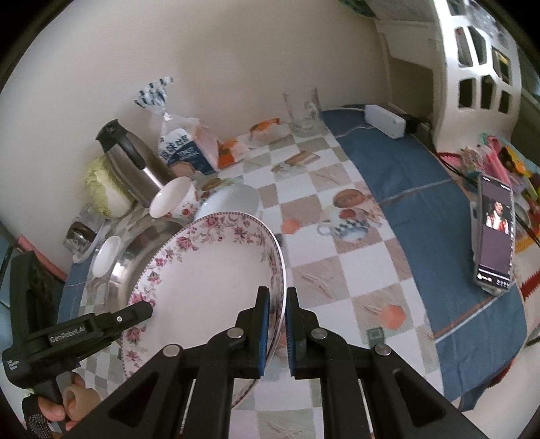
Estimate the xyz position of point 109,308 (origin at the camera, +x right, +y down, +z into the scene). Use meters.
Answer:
(-0.296, 0.127, 0.272)

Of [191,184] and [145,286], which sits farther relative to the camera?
[191,184]

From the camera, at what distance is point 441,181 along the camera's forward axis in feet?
0.884

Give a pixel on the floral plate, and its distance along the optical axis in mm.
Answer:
(209,290), 170 mm

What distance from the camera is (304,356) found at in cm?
6.6

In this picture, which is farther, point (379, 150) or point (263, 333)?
point (379, 150)

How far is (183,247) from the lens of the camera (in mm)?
206

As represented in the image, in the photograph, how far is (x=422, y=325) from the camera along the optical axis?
0.586 feet

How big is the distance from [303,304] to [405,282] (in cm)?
13.3

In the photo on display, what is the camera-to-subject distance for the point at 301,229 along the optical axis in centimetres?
31.1

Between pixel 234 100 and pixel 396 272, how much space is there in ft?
1.817

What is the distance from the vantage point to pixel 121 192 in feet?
1.634

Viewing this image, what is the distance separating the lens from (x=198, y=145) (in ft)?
1.373

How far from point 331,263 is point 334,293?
0.141 ft

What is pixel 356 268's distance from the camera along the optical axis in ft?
0.819

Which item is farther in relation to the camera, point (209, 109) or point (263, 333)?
point (209, 109)

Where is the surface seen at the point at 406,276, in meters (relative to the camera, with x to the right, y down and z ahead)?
(0.167, 0.048, 0.219)

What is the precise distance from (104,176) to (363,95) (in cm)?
79.5
